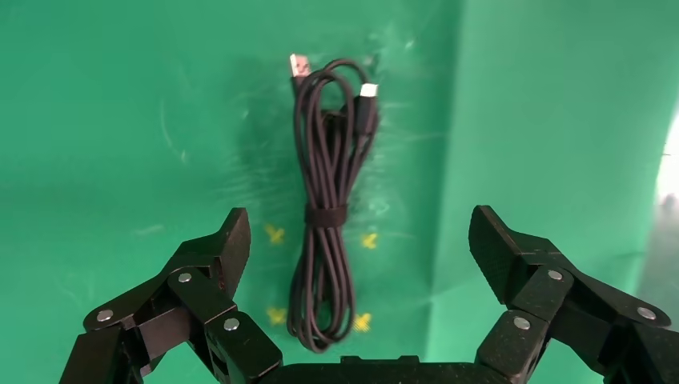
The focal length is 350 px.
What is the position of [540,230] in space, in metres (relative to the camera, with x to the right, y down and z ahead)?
(0.131, 0.022, 0.227)

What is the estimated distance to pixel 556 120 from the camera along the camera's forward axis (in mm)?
216

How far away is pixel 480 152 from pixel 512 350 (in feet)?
0.529

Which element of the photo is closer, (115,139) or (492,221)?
(492,221)

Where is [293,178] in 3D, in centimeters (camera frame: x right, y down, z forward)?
(-3.0, -1.2, 22.3)

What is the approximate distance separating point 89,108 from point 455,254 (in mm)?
251

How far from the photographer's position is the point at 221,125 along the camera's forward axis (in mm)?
218

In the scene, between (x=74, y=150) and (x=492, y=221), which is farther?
(x=74, y=150)

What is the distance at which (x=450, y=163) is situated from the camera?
219 mm

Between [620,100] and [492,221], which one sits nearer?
[492,221]

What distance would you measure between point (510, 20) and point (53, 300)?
34.9cm

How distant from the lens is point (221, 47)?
210 mm

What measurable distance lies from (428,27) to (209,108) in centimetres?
14.2

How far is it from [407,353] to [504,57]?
8.02 inches

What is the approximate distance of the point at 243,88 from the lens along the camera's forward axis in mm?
214

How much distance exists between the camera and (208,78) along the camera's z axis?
213 mm

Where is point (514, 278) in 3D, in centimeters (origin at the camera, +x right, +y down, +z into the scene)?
(6.0, 2.8, 12.0)

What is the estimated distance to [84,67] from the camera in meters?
0.212

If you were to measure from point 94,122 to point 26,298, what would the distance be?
0.134 m

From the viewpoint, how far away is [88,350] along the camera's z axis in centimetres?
7.9

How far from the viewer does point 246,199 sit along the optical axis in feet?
0.740
